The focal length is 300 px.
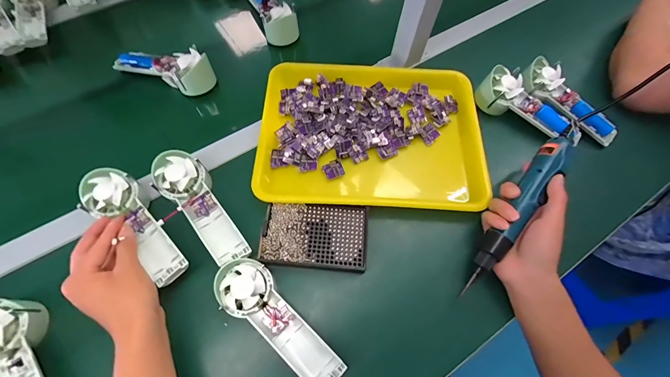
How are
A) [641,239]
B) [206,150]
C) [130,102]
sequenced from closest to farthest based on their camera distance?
[206,150]
[641,239]
[130,102]

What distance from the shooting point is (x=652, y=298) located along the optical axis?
835 millimetres

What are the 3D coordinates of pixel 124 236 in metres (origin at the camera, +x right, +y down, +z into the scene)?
(-0.250, 0.057, 0.352)

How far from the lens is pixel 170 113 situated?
957mm

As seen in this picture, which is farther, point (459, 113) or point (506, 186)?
point (459, 113)

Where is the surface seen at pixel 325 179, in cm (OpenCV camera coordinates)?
(-1.4, -1.4, 43.6)

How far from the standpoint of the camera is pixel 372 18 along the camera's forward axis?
2.294 feet

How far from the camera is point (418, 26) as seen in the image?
0.46 metres

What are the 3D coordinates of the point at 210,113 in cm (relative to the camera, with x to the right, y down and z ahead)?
(-23.3, -14.1, 55.6)

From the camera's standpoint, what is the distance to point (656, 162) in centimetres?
58.7

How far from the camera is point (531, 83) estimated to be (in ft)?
1.53

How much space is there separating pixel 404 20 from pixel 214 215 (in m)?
0.42

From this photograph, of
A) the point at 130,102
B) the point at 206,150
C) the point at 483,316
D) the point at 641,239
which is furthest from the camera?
the point at 130,102

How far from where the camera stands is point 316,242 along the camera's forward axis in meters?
0.39

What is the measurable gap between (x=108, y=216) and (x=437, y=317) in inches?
17.28

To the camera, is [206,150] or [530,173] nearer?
[530,173]

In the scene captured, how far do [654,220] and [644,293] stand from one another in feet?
1.17

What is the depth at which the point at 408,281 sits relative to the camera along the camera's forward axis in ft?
1.29

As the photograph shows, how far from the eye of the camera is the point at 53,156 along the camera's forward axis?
78.7 cm

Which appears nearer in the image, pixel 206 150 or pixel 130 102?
pixel 206 150

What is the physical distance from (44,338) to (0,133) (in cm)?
63.2

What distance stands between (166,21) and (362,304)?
69.6 centimetres

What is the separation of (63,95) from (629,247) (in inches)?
57.17
